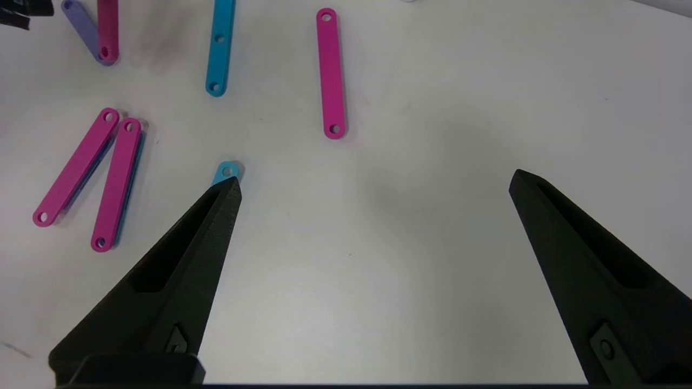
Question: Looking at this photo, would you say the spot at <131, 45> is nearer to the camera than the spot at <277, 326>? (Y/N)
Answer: N

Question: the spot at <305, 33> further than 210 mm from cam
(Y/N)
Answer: Y

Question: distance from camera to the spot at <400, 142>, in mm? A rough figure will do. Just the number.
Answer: 331

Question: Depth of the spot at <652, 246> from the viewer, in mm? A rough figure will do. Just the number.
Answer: 306

